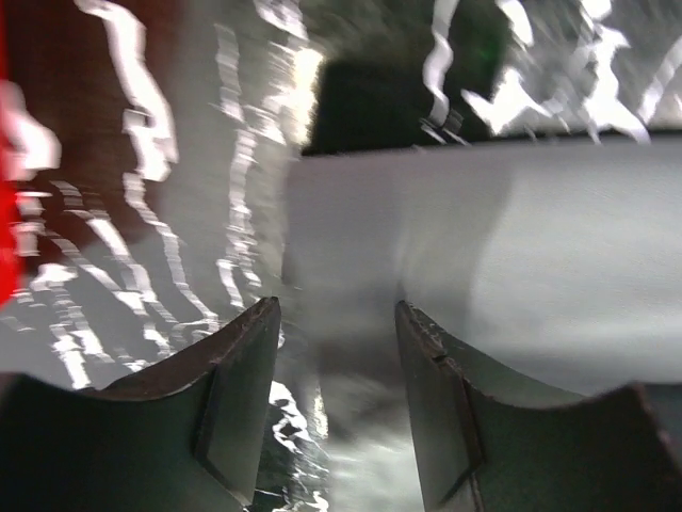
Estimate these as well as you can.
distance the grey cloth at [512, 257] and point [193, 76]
11.7 cm.
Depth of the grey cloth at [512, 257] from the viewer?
13.9 cm.
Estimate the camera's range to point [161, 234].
15.7 cm.
